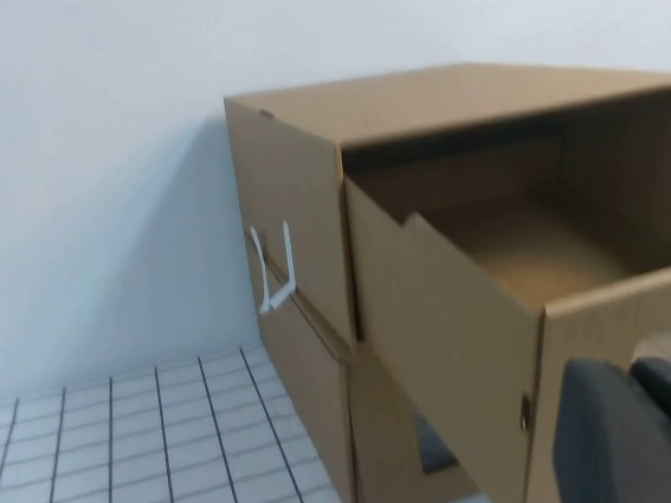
1. If you stretched a string from the drawer at 442,323 straight to pixel 339,494, how long would it be? No need to be exact. Reply in plain English.
About 9 inches, straight-line.
2. Is the drawer at 442,323 nearer to the point the photo was taken from than the white wall at 88,144? Write 1 for yes and 0 for no.
1
3. Report the depth value at pixel 404,418. No need to be exact. Reply in plain English.
Maybe 18 inches.
4. Determine whether pixel 356,89 is located at a distance greater than 40 inches from the camera. Write 1 for yes and 0 for no.
0
5. What's the distance to pixel 89,174 from the camera position? No need to be exact. Reply in plain English.
Estimated at 26 inches.
6. how far away is pixel 339,494 from the camera in this shot
No need to be exact. Reply in plain English.
The camera is 20 inches from pixel 339,494.
